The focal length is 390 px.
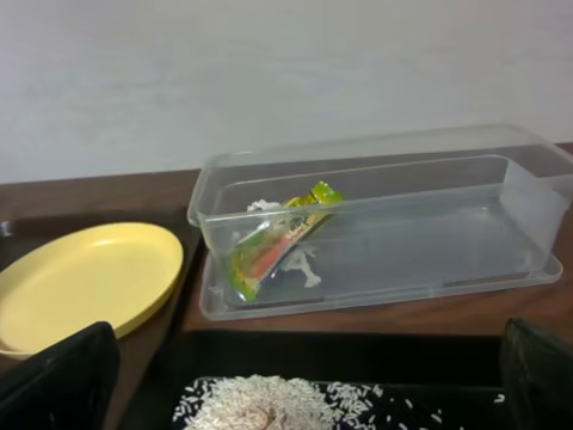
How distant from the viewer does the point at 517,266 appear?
0.347 metres

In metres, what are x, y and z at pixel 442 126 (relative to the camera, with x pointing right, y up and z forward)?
(0.236, 0.134, 0.574)

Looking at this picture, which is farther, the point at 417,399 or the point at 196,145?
the point at 196,145

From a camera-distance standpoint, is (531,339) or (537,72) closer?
(531,339)

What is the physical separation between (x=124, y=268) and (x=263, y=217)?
19.0 centimetres

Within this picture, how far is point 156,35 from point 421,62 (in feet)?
1.201

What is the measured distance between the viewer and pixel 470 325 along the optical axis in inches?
11.84

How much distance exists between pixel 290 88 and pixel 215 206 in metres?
0.275

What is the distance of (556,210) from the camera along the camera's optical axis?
0.311 metres

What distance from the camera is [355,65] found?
1.756 ft

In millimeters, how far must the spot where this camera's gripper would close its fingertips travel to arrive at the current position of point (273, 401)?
189

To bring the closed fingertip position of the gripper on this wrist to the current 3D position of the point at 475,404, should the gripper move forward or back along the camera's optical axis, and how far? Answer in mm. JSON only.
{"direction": "forward", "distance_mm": 150}

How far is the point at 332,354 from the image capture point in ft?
0.865

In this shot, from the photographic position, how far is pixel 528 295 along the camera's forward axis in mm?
322

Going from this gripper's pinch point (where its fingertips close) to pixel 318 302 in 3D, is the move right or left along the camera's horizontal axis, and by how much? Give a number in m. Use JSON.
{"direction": "right", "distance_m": 0.025}

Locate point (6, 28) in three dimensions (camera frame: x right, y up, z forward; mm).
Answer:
(-381, 255, 537)

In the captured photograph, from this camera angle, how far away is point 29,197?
0.604m

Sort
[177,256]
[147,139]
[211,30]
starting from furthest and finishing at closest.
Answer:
1. [147,139]
2. [211,30]
3. [177,256]

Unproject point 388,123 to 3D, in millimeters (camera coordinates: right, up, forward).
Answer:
(154, 137, 576)

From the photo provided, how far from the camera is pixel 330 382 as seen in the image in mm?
270

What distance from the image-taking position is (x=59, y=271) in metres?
0.417

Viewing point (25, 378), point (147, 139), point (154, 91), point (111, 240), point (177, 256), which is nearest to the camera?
point (25, 378)

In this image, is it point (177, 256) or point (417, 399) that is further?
point (177, 256)

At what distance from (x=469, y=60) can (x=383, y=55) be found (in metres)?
0.120

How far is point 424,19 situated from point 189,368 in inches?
19.64

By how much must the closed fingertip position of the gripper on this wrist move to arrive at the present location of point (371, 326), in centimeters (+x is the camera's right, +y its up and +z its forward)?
(6.6, -5.6, 21.7)

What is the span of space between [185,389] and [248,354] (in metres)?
0.052
